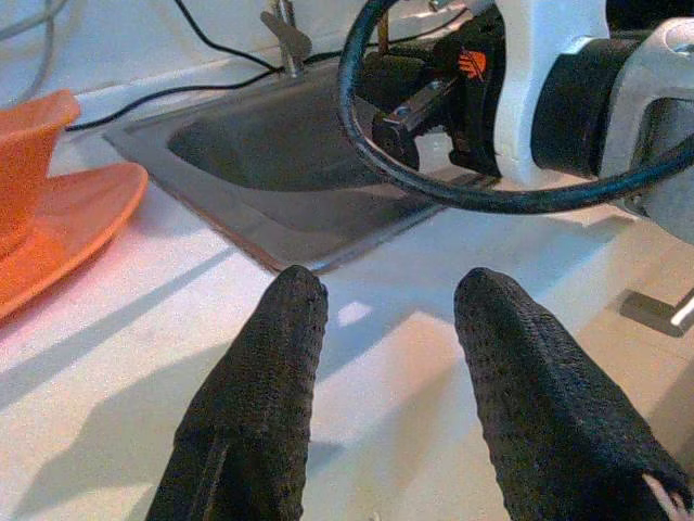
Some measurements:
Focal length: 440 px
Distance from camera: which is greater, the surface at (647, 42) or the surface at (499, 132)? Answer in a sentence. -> I think the surface at (499, 132).
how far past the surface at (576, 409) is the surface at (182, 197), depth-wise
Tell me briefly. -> Something like 0.224 m.
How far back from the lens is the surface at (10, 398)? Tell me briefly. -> Around 0.149 m.
